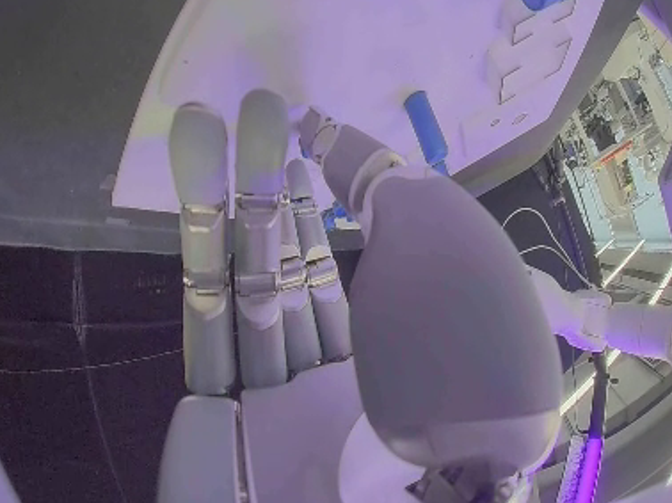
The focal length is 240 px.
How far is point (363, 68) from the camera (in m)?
0.13
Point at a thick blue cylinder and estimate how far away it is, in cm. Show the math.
Pixel: (422, 116)
Edges: (413, 94), (440, 162)
Size in pixels = √((440 - 413)² + (162 - 94)²) = 73 px
Real size ≈ 4.4 cm
Depth = focal length × real size / size in pixels = 240 × 4.4 / 73 = 14.5 cm
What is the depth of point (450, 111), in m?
0.21
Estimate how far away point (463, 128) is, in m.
0.24
